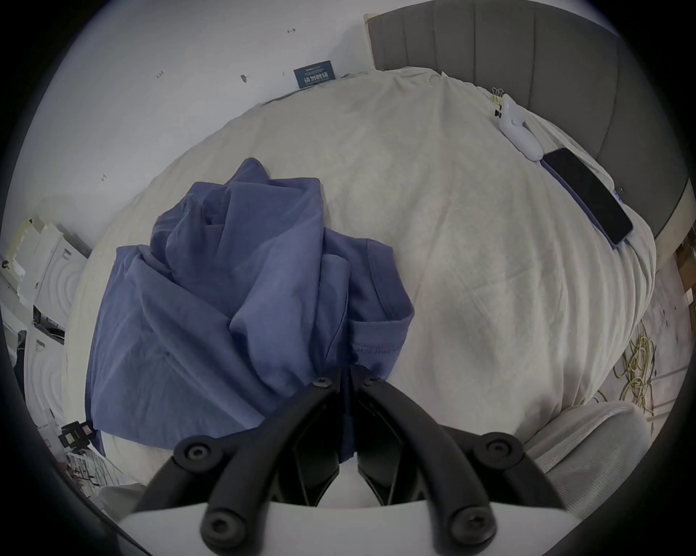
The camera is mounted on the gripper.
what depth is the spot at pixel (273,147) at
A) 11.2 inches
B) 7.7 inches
A
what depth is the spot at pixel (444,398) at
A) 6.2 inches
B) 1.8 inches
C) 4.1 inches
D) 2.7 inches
C
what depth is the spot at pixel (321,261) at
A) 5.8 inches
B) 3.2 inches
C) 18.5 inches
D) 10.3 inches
A
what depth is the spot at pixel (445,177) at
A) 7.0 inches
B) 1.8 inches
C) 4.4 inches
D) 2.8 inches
A
